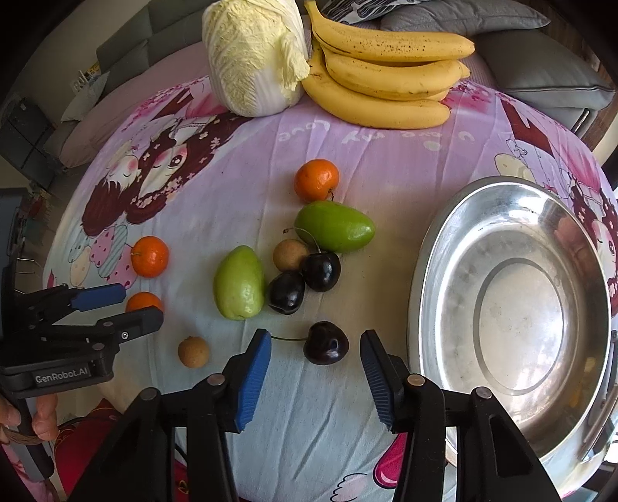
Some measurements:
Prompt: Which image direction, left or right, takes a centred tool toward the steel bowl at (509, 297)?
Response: right

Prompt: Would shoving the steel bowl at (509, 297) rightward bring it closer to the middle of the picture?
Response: no

